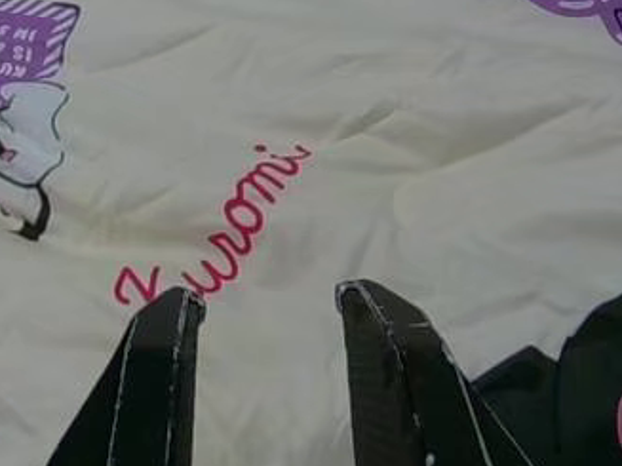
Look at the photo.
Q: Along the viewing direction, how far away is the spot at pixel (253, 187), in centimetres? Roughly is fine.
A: 39
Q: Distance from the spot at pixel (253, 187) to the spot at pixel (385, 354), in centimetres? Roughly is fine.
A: 31
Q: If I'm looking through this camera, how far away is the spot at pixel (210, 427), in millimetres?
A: 339
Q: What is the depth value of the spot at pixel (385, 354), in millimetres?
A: 92
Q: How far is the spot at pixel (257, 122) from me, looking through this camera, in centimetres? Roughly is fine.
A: 41
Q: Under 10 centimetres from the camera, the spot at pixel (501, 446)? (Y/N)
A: Y
